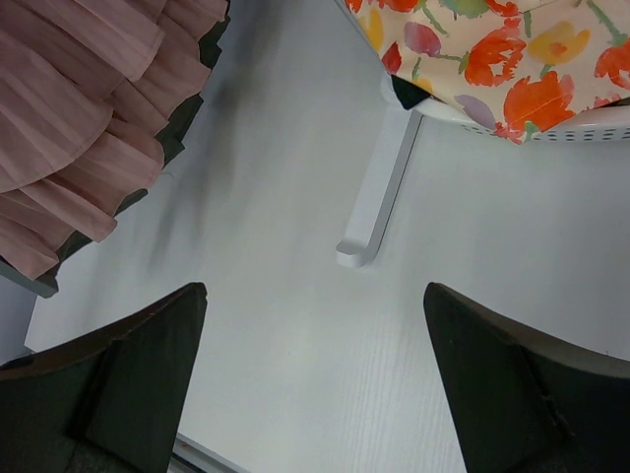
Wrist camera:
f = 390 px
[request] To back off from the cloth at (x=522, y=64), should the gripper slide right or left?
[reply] left
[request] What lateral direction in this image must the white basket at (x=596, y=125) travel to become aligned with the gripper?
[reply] left
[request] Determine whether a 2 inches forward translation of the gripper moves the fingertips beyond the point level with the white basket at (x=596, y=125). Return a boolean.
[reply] false
